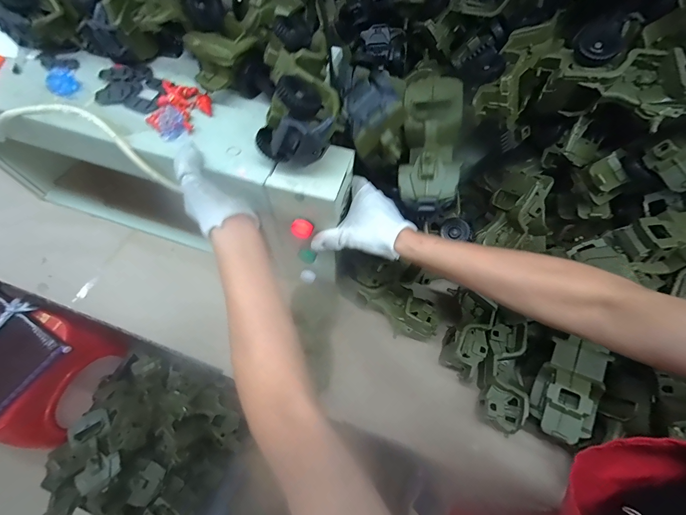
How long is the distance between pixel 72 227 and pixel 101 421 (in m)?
0.450

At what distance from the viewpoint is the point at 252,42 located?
37.1cm

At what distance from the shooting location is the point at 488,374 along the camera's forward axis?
1.627ft

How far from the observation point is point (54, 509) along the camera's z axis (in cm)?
66.7

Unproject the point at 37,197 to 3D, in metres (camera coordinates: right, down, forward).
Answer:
(-0.651, -0.127, 0.656)

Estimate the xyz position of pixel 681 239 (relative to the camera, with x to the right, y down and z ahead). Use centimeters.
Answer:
(44.5, -2.3, 40.5)

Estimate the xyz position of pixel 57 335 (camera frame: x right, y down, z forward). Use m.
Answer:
(-0.724, 0.197, 0.780)

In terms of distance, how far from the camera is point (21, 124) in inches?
16.04

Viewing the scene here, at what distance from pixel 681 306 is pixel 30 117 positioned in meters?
0.726

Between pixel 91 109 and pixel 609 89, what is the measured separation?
64.5cm

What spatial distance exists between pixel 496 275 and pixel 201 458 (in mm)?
825

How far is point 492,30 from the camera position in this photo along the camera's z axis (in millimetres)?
465

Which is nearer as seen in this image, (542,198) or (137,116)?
(137,116)

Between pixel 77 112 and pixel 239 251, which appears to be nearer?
pixel 239 251

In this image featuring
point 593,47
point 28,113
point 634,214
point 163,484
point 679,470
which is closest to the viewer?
point 679,470

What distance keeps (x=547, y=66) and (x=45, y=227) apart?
924 mm

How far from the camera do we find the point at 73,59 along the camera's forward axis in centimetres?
44.8

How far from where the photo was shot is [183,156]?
354mm

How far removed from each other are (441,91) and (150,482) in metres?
0.959

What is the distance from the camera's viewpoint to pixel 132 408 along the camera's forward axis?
29.30 inches

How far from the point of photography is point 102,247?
0.625m

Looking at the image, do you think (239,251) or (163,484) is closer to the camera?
(239,251)

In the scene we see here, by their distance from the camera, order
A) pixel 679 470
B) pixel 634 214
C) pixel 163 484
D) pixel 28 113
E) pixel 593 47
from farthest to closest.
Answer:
1. pixel 163 484
2. pixel 634 214
3. pixel 28 113
4. pixel 593 47
5. pixel 679 470
